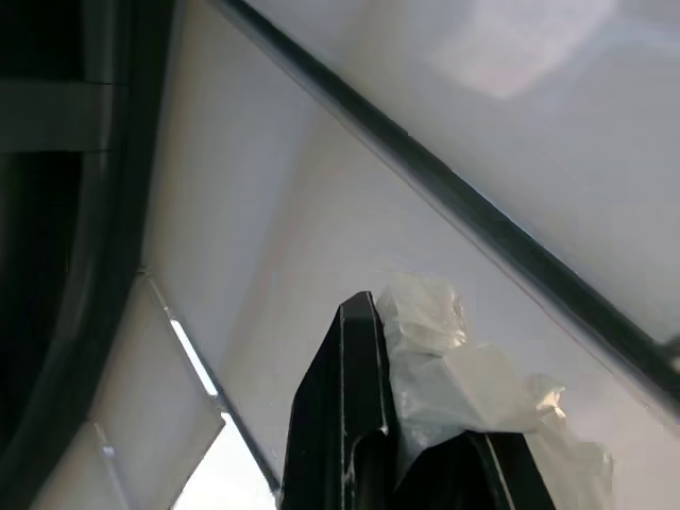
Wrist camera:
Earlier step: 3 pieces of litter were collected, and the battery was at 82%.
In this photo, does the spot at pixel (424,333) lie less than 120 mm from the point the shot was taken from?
Yes
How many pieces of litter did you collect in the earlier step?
3 pieces
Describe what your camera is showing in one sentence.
Black gripper fingers with a crumpled, translucent white plastic piece are in front of pale panels crossed by a dark diagonal strip, with a dark curved structure on the left.
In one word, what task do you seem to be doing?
Cleanup
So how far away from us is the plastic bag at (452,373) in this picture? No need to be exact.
Approx. 65 mm
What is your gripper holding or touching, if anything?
Crumpled translucent white plastic
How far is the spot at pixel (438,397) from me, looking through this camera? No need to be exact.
Approx. 63 mm
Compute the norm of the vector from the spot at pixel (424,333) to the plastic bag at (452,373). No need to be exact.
Approx. 12 mm
